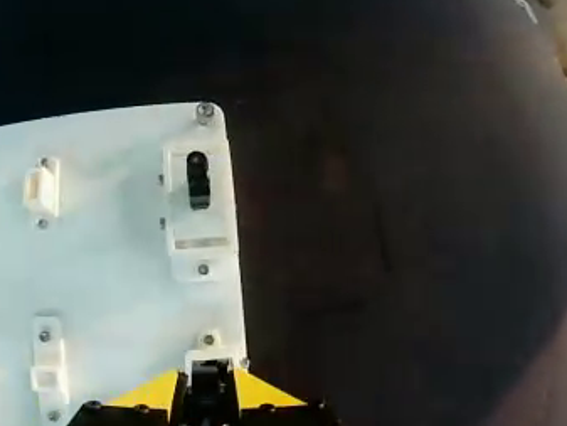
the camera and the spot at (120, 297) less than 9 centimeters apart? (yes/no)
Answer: no
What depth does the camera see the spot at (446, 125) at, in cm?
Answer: Close to 22.8 centimeters.
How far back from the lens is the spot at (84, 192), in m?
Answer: Approximately 0.154 meters.
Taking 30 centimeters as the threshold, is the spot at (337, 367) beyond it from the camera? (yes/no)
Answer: no
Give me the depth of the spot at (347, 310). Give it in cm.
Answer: The depth is 17.5 centimeters.
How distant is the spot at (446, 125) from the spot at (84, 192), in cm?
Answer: That's roughly 23.0 centimeters.
